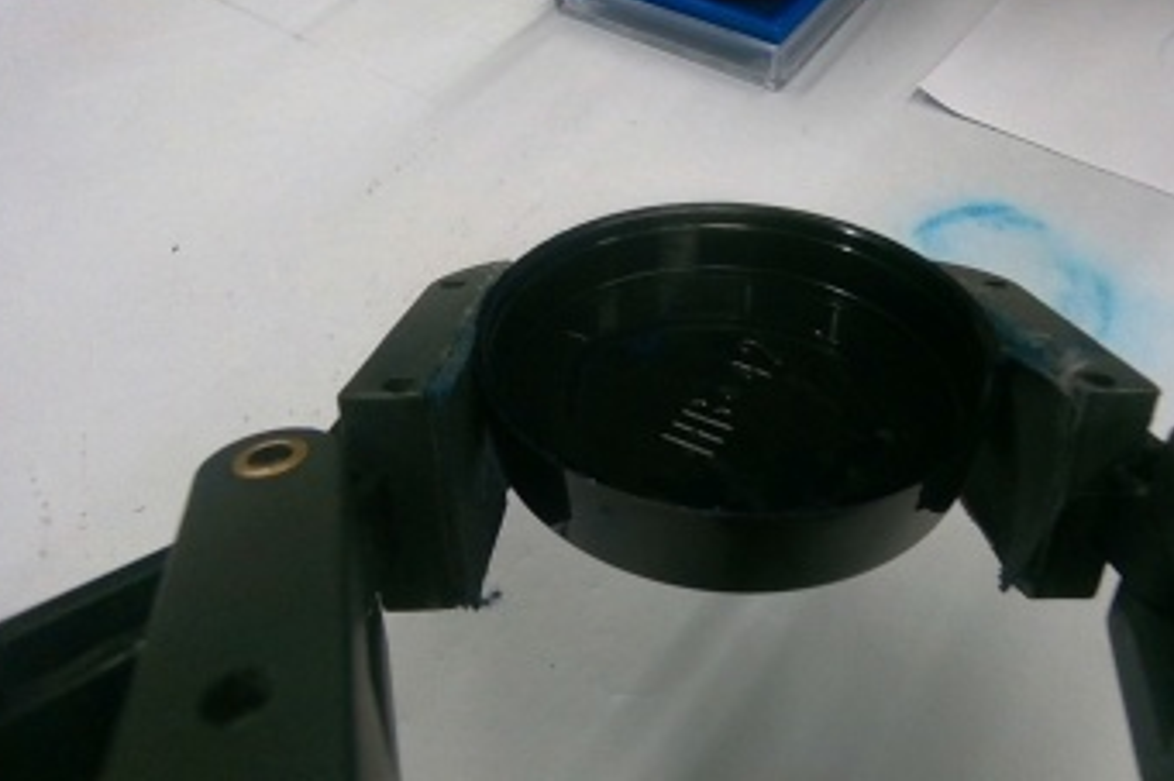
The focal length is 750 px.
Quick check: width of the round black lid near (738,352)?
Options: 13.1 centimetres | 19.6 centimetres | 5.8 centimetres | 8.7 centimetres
5.8 centimetres
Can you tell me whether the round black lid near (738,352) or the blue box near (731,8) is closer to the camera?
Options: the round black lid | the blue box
the round black lid
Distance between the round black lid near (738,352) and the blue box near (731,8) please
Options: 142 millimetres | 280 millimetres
142 millimetres
